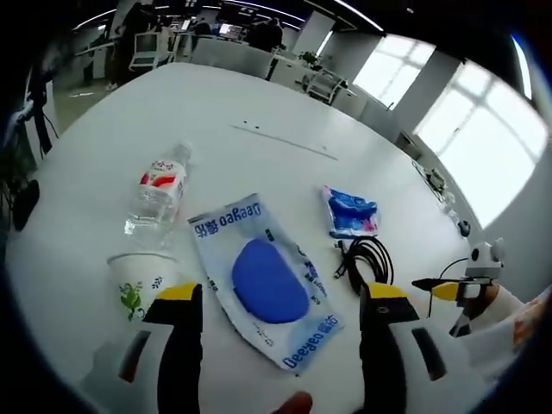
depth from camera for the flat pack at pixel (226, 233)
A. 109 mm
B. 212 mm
B.
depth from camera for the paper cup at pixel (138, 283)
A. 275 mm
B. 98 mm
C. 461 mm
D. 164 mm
B.
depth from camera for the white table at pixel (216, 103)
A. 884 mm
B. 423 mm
B.
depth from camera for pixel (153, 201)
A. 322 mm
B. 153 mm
B.
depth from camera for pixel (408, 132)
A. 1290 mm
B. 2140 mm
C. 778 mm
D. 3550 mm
B.
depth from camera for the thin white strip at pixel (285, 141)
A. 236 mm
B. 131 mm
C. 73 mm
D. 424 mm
D.
